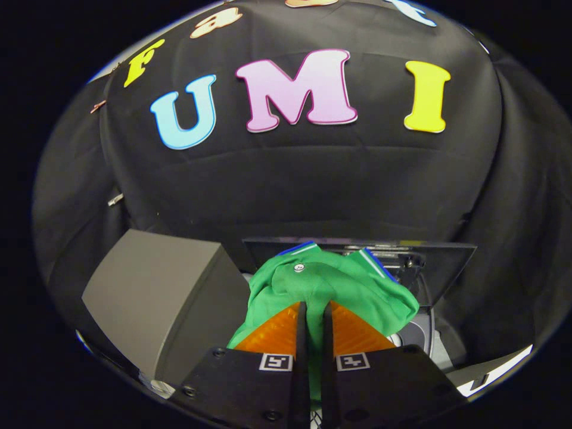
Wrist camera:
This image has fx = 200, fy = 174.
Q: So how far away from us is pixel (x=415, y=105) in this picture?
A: 407 millimeters
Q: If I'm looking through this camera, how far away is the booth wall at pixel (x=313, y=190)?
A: 704 millimeters
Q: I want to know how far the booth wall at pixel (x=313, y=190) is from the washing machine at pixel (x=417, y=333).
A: 611 millimeters
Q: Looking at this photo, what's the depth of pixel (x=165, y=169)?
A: 767 millimeters
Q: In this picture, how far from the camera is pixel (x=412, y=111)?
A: 424 millimeters
